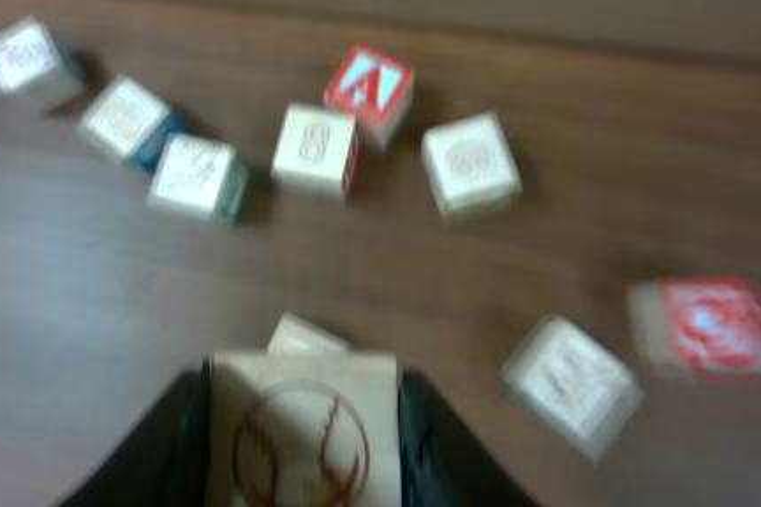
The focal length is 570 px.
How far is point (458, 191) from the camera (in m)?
0.23
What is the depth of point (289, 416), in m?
0.09
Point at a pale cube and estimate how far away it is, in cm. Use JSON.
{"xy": [303, 419], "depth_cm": 8.5}
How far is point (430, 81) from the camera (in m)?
0.28
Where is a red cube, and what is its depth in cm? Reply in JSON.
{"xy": [703, 321], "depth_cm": 20.3}
